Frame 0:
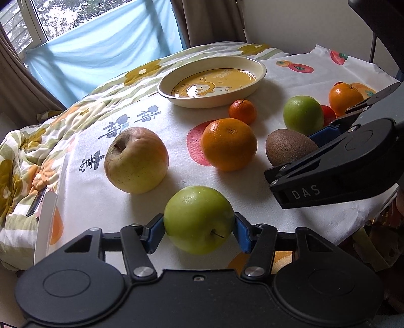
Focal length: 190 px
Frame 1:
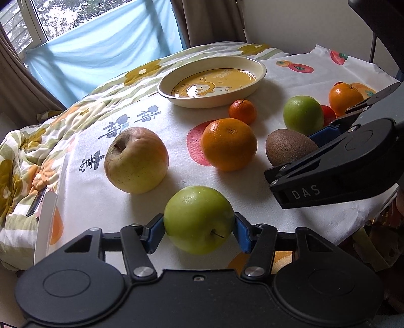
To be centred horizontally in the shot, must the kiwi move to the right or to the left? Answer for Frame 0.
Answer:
left
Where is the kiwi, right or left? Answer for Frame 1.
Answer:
right
